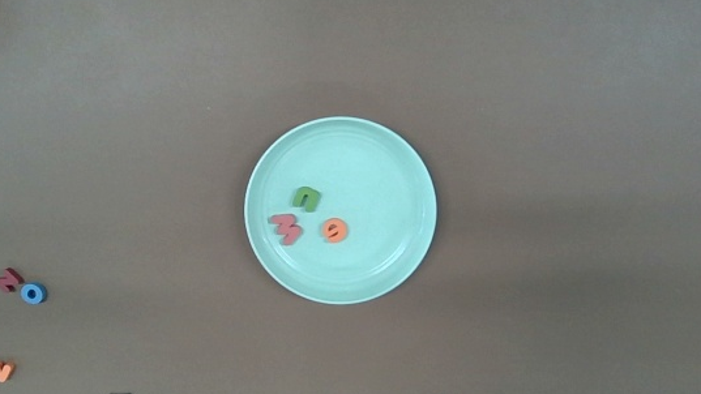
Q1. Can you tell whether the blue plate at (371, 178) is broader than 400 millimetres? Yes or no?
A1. No

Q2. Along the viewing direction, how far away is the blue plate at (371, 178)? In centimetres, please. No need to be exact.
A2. That's 53 centimetres.

